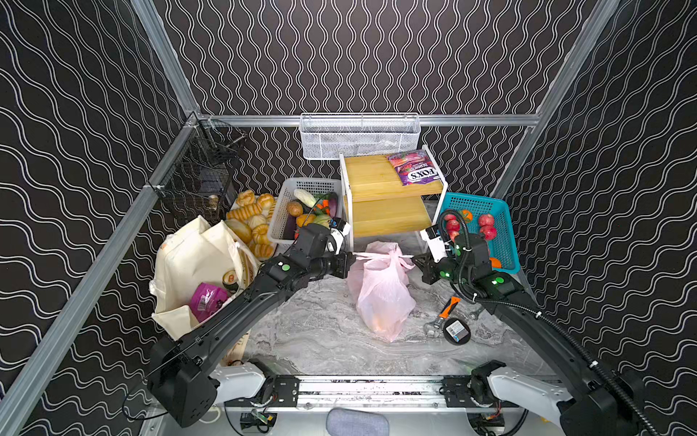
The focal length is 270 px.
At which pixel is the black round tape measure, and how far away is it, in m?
(457, 332), 0.846 m
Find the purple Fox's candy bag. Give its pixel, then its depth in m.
(413, 168), 0.818 m
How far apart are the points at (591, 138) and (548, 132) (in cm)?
20.0
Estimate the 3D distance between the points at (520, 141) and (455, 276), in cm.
70.8
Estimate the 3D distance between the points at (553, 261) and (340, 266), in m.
0.720
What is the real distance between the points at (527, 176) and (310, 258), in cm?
93.0
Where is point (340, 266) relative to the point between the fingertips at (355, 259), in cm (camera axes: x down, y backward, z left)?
0.6, 9.8, 3.8
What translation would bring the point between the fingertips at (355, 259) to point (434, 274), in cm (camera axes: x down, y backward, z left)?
3.2, 6.6, -20.4
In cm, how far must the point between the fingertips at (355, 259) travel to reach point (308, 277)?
21.9
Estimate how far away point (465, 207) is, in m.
1.140
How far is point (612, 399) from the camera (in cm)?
38.6
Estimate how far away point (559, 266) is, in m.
0.860
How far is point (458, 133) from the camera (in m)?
1.017
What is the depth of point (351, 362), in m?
0.816
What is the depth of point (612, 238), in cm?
67.7
